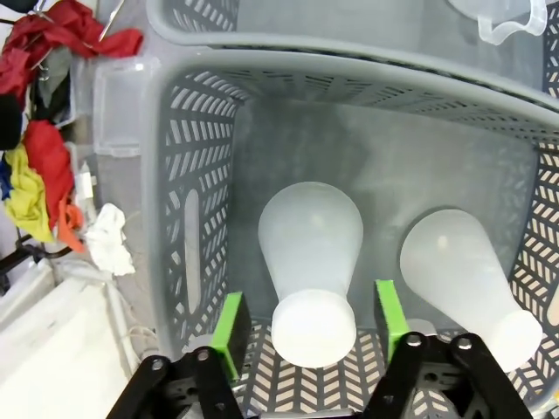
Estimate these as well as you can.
Going straight from the white flask located at (310, 253) to the spot at (132, 51) covers 1222 mm.
Straight-line distance, the spot at (99, 135) to the spot at (434, 298): 1328 mm.
The distance from the camera to the white flask located at (310, 253) is 176 mm.
In the depth comparison of the spot at (180, 243) and the spot at (99, 135), the closer one is the spot at (180, 243).
The z-distance from the camera to the spot at (132, 51) is 1019 mm.
A straight line from the spot at (236, 278) to the spot at (62, 334) would be 1188 mm long.
Measured point to point, the spot at (147, 312) and the spot at (180, 243) are 1409 mm apart.
Looking at the spot at (62, 334) and the spot at (236, 278), the one further back is the spot at (62, 334).
